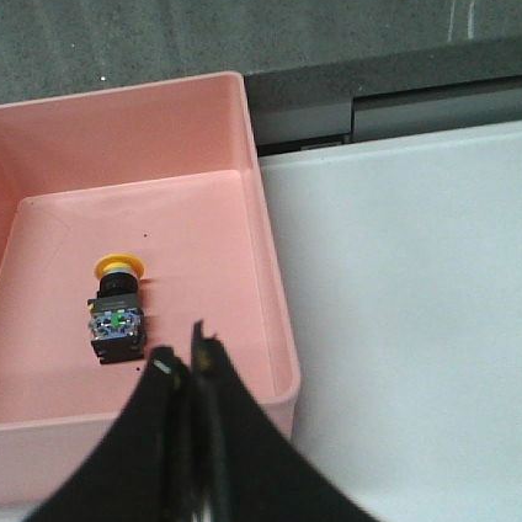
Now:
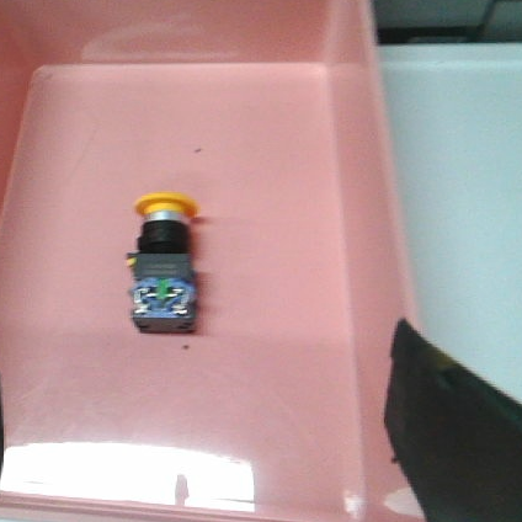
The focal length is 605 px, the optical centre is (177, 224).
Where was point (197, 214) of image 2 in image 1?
[145, 275]
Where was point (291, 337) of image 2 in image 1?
hidden
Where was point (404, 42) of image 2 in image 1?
[299, 150]
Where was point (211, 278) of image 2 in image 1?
[156, 319]
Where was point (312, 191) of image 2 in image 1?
[234, 251]
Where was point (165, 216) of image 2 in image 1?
[117, 270]
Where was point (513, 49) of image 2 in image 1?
[378, 144]
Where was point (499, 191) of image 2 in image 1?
[377, 234]
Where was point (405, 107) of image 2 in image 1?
[301, 190]
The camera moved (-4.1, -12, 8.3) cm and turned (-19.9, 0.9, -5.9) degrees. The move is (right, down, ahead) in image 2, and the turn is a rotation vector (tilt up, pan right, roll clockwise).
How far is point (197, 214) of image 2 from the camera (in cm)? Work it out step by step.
Match in image 1: (145, 275)
Lens distortion: small
Corrected for the turn = (145, 275) rotated by (19.9, -0.9, 5.9) degrees = (140, 57)
Parallax in y = 57 - 214 = -157 px
Pixels from centre = 57 - 224 = -167 px
Depth = (focal length * move down - pixels from centre * move ahead) / parallax = (605 * (-12) - (-167) * 8.3) / (-157) = (-7260 - (-1386.1)) / (-157) = -5873.9 / (-157) = 37.4 cm
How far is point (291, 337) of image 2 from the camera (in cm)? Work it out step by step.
Match in image 1: hidden, so can't triangulate
Estimated depth ~ 33.8 cm
